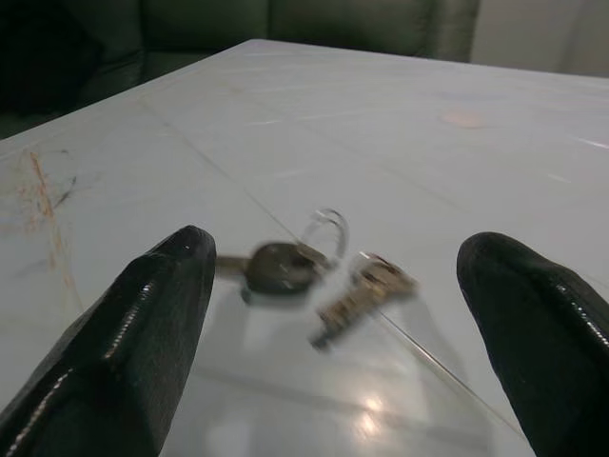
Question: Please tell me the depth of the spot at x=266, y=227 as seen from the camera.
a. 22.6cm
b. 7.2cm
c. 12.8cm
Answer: a.

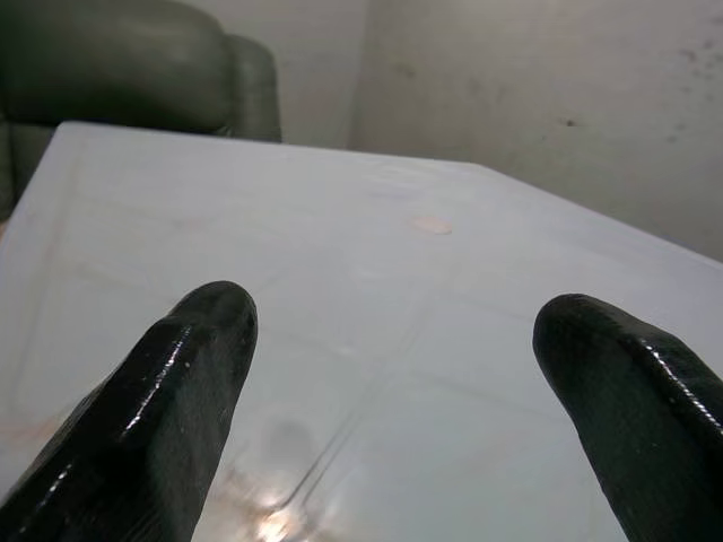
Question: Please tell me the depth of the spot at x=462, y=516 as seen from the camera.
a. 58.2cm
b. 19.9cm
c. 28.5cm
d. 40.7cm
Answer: b.

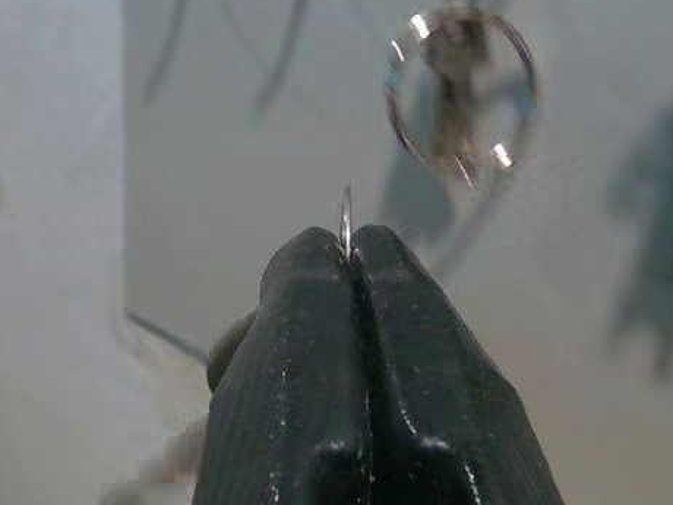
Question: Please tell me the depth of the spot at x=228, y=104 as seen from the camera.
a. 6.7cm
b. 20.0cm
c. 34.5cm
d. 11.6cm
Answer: b.

